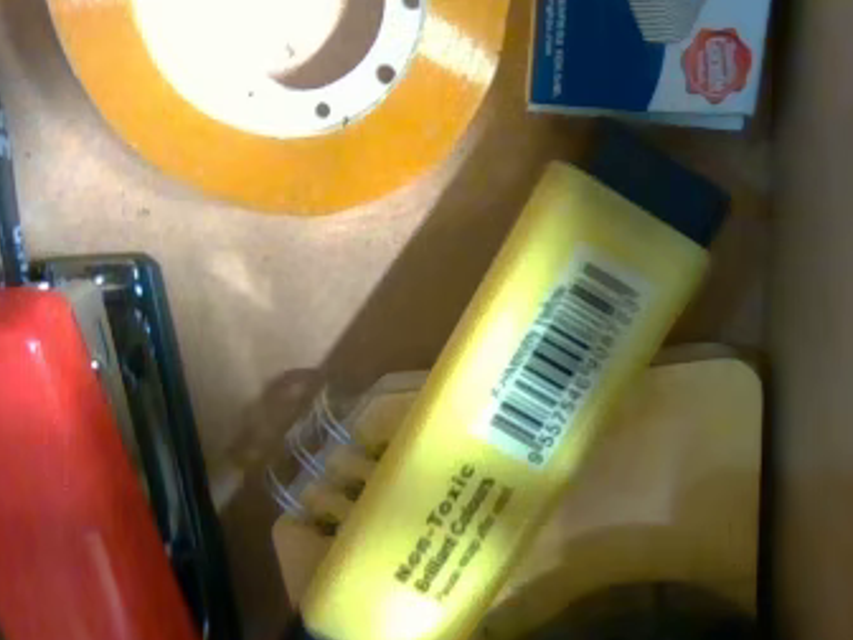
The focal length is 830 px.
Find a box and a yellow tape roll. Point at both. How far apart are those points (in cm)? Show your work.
Box: at (648, 21), depth ≈ 10.4 cm
Yellow tape roll: at (293, 151), depth ≈ 11.0 cm
Gap across the image ≈ 4.9 cm
Depth gap = 11.0 - 10.4 = 0.6 cm
Total distance = sqrt(gap across the image^2 + depth gap^2) = sqrt(4.9^2 + 0.6^2) = 4.9 cm
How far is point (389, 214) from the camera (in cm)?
12.6
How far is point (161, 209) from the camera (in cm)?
12.5
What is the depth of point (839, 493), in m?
0.11
